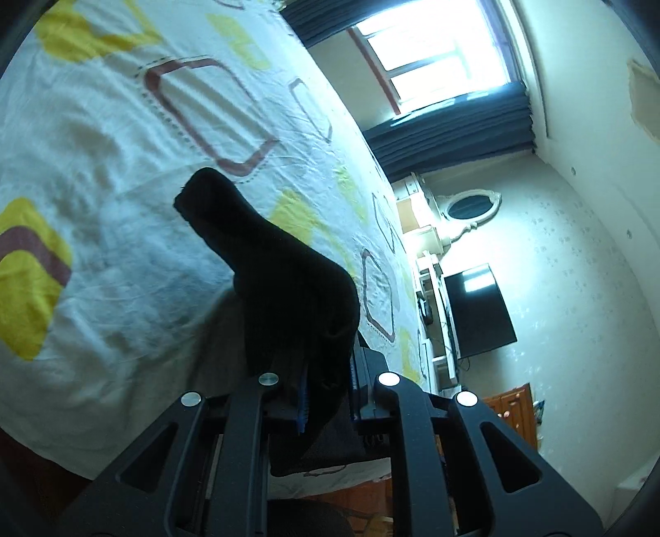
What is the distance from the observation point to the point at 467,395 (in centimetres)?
6.3

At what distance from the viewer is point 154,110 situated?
0.571 feet

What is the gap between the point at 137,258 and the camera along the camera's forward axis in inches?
5.62

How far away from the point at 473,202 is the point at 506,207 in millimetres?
435

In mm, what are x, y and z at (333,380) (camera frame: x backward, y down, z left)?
(-104, 49, -2)

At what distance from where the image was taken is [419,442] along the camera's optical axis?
49 millimetres

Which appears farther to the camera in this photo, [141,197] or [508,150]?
[508,150]

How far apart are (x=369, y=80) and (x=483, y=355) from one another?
296.3cm

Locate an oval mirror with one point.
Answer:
[470, 208]

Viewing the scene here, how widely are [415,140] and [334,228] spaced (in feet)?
9.048

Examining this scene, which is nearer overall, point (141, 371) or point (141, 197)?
point (141, 371)

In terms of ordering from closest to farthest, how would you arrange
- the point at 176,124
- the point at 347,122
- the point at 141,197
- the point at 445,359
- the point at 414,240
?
the point at 141,197 < the point at 176,124 < the point at 347,122 < the point at 445,359 < the point at 414,240

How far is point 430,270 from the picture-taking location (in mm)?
2151

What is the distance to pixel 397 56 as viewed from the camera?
2069mm

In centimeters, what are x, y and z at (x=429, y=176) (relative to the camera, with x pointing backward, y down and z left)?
(-306.8, -121.6, -133.8)

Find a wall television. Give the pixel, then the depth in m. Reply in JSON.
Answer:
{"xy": [478, 310], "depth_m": 1.764}

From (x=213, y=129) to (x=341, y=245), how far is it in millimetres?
327

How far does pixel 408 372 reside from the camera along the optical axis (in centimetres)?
67.9

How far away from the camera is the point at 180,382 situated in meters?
0.145
